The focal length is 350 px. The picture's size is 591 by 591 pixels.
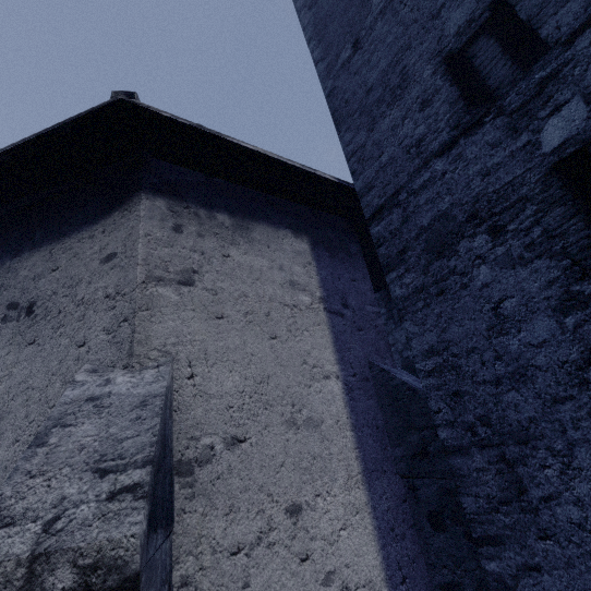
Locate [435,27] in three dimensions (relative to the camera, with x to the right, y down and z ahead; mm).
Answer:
(1410, -2693, 3447)

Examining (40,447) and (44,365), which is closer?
(40,447)

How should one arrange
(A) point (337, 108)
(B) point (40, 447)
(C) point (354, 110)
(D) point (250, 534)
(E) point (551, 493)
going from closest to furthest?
(B) point (40, 447) → (E) point (551, 493) → (D) point (250, 534) → (C) point (354, 110) → (A) point (337, 108)

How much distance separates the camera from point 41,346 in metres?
3.02

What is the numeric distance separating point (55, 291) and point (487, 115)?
13.5 ft

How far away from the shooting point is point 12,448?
2.70 m

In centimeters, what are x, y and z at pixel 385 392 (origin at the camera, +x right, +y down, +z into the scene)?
(98, 105, 381)

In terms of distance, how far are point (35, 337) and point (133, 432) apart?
5.93ft

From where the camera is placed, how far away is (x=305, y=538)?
2.76 meters

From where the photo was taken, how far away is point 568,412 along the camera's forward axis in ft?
7.26

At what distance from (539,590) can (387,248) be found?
9.23 feet

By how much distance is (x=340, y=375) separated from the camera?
3.72m

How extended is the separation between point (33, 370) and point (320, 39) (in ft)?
18.8

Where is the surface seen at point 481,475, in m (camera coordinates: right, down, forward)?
(1.38, 1.34, 2.61)

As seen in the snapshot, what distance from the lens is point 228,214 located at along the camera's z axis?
3.92 metres

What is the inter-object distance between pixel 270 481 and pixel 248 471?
0.70 ft

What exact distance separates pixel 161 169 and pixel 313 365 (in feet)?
8.57

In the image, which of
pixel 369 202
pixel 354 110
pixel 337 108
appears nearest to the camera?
pixel 369 202

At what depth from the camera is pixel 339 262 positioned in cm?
462

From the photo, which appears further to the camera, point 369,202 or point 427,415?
point 369,202

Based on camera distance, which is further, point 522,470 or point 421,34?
point 421,34

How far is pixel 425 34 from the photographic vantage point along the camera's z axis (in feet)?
11.6

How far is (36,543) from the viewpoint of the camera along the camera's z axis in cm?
139
